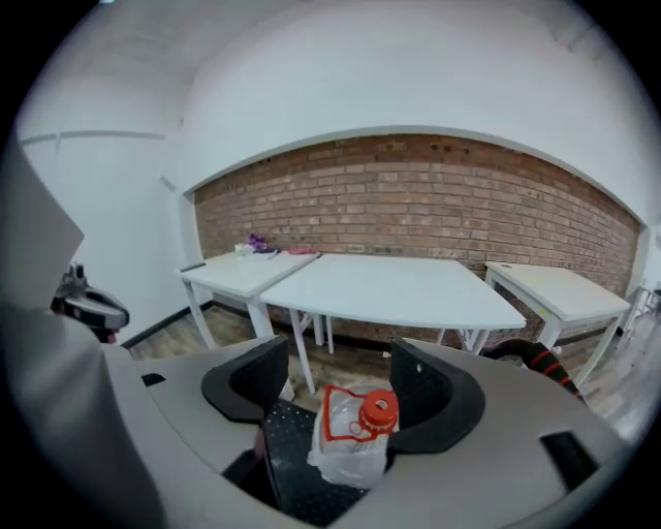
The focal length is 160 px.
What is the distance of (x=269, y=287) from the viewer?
0.576m

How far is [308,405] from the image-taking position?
2.338 feet

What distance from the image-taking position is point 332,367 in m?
0.983

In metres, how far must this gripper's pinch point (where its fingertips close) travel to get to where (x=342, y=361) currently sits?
1.132

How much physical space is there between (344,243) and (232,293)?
25.86 inches

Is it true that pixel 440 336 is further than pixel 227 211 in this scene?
No

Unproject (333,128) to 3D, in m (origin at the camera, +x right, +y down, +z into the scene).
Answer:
(-0.033, -0.687, 0.641)

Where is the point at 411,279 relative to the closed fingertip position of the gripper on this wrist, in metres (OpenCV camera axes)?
(0.282, 0.003, 0.459)

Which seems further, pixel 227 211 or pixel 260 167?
pixel 227 211

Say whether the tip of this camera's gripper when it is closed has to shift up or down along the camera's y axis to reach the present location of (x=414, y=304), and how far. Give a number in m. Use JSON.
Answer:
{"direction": "down", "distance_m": 0.058}

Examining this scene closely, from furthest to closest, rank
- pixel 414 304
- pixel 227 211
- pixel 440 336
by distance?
pixel 227 211
pixel 440 336
pixel 414 304

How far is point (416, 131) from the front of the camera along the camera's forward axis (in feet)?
1.916

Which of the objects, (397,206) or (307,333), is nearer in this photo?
(397,206)

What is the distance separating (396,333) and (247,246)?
1.227 m

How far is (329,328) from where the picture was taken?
3.376 ft

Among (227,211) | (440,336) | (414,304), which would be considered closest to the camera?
(414,304)

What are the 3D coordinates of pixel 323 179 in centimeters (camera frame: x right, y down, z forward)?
(-9.5, -51.7, 87.3)

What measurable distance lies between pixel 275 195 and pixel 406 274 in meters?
0.981

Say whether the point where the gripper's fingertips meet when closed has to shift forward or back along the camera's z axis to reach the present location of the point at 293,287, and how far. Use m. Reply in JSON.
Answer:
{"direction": "forward", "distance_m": 0.426}

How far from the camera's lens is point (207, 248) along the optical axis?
4.768 ft

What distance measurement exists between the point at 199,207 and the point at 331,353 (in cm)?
199.8

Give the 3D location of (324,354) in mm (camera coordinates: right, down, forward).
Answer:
(-113, 689, 1095)

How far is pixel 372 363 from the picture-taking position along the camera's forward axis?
99.9 centimetres

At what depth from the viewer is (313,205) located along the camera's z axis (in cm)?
94.1

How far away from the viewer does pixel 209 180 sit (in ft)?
3.520

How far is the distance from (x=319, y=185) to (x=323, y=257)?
447mm

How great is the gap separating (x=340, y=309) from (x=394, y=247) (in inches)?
23.54
